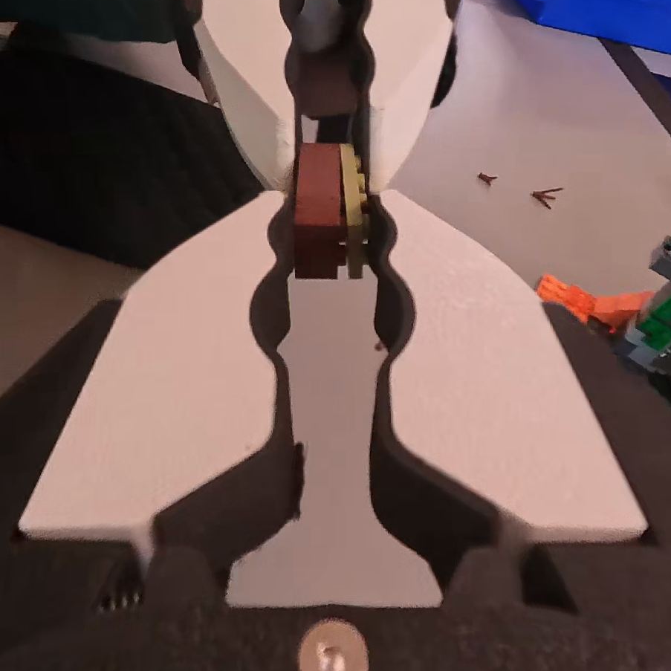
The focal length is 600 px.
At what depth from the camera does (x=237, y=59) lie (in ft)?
0.460

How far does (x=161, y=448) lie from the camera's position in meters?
0.075

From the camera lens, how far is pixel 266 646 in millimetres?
55

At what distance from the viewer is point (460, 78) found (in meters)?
0.494

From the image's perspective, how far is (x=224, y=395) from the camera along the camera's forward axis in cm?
8.1

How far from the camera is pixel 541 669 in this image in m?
0.054

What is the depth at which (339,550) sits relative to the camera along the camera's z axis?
0.789ft

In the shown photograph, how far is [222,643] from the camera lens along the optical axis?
56 millimetres

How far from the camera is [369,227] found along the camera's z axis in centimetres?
12.5

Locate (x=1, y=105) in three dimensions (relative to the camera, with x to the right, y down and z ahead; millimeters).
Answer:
(-172, -122, 291)
